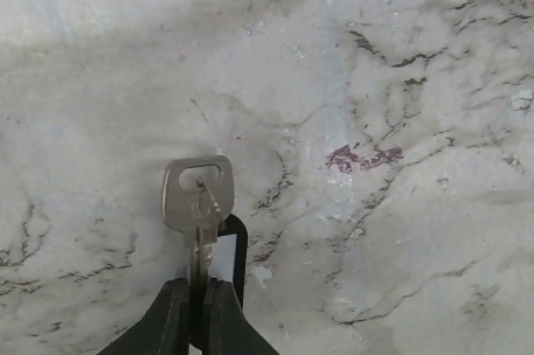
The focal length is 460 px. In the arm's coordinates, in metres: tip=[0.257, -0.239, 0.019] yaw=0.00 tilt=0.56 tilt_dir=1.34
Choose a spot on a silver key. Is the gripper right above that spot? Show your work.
Silver key: at (195, 213)
Going straight down, the gripper lands at: (198, 283)
Offset right in the picture ≈ -0.001 m
Offset up in the picture ≈ 0.027 m
Picture right, in the arm's axes = (cos(yaw), sin(yaw)) = (cos(0.00), sin(0.00)) = (1.000, 0.000)
Picture up, in the arm's axes = (-sin(yaw), cos(yaw)) = (0.000, 1.000)
Move = offset right × picture right + offset up × picture up = -0.001 × (1.000, 0.000) + 0.027 × (0.000, 1.000) = (-0.001, 0.027) m
New position = tip + move = (0.257, -0.239) + (-0.001, 0.027) = (0.256, -0.212) m
Distance to move = √((-0.001)² + 0.027²) = 0.027 m
Lined up (within 0.02 m)? 0.027 ≥ 0.02, so no
